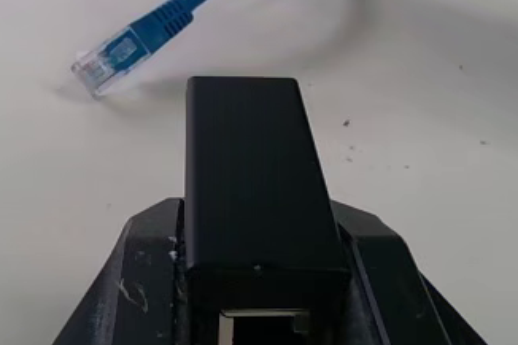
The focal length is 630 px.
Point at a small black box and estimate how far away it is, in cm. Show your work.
Pixel: (267, 275)
Edges: (188, 291), (345, 291)
Size in the image = 345 - 188 = 157 px
Physical size ≈ 1.8 cm
Depth = focal length · physical size / size in the image = 630 · 1.8 / 157 = 7.2 cm
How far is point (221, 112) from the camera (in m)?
0.090
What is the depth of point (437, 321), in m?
0.065
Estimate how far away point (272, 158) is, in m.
0.083
